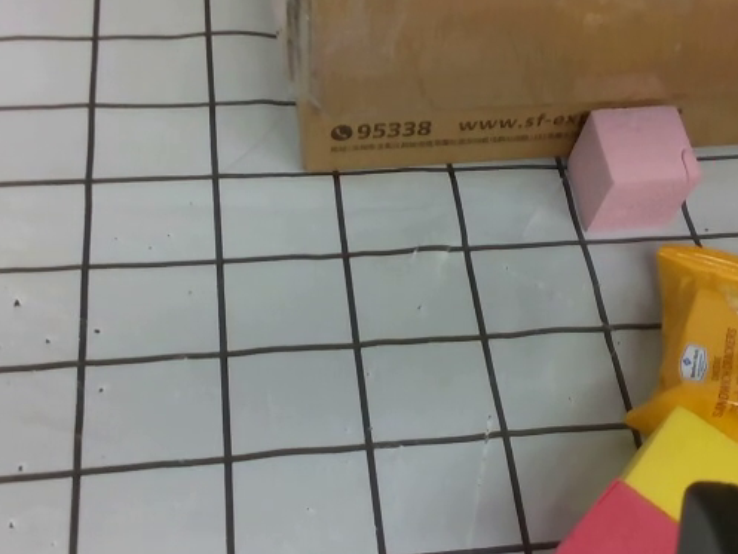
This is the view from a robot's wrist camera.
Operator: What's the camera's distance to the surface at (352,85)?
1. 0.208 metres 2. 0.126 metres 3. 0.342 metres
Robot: 3
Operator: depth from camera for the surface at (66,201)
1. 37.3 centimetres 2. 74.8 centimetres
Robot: 1
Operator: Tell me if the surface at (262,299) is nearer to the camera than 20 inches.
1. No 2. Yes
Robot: 2
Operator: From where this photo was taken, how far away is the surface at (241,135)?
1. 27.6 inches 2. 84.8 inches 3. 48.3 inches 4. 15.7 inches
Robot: 4
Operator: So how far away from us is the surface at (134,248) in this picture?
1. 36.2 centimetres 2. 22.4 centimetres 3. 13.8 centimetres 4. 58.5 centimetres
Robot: 1
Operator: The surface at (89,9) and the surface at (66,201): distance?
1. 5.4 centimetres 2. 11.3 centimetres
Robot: 2
